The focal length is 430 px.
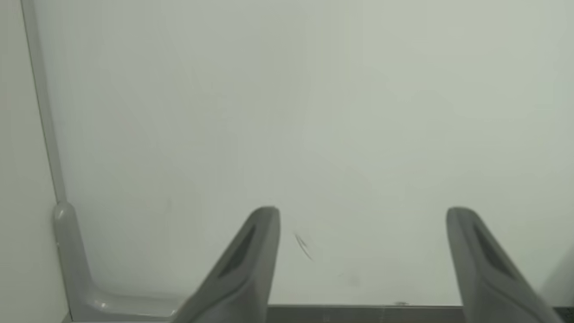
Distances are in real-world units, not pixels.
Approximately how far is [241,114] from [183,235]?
217mm

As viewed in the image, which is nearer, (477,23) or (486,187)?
(477,23)

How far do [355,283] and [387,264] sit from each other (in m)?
0.066

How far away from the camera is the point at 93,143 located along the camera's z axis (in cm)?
62.6

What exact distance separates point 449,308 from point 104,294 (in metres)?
0.580

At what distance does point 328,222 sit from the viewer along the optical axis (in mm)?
679

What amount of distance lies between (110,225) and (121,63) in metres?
0.246

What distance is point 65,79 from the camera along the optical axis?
0.589 meters

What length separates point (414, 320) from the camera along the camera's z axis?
767 millimetres

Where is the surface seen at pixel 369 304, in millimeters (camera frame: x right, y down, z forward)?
(149, 260, 756)

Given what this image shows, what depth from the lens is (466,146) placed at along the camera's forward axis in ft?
2.003

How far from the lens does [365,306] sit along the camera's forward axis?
0.756 meters

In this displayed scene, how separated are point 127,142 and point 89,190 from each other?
95 millimetres

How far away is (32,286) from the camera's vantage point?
59.0 centimetres

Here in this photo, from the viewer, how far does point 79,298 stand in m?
0.666

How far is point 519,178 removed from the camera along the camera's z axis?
2.070 ft

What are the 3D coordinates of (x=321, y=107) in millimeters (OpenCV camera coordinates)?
(49, -74, 595)

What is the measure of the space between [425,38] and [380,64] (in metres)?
0.069

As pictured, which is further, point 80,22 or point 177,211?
point 177,211

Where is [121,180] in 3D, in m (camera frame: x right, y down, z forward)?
(-0.228, 0.027, 0.650)
